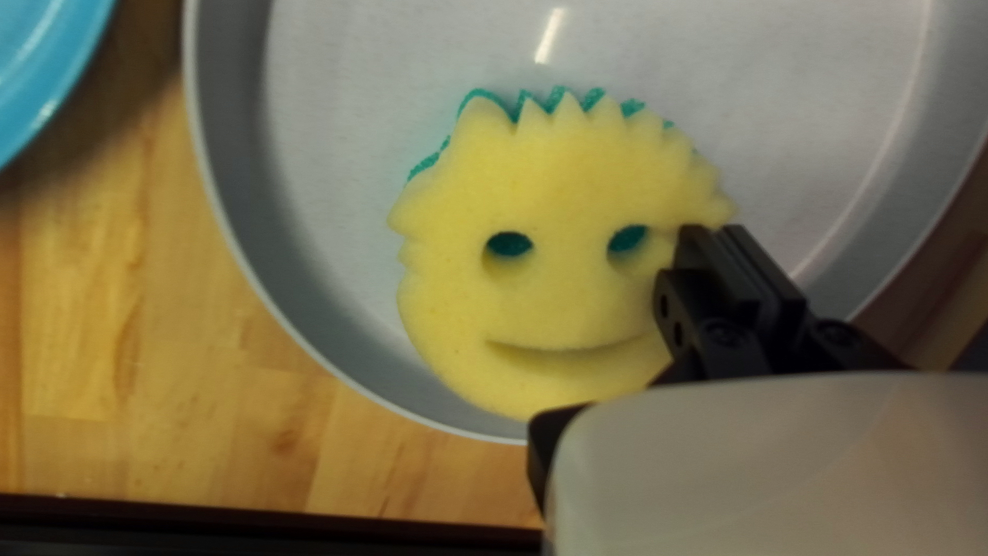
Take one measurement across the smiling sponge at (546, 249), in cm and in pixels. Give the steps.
Real span ~ 9.8 cm
Edge pixels: (479, 407), (611, 98)
Span in the image = sqrt((611 - 479)**2 + (407 - 98)**2) = 336 px
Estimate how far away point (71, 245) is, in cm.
17.2
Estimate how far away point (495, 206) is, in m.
0.14
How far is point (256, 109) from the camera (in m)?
0.16
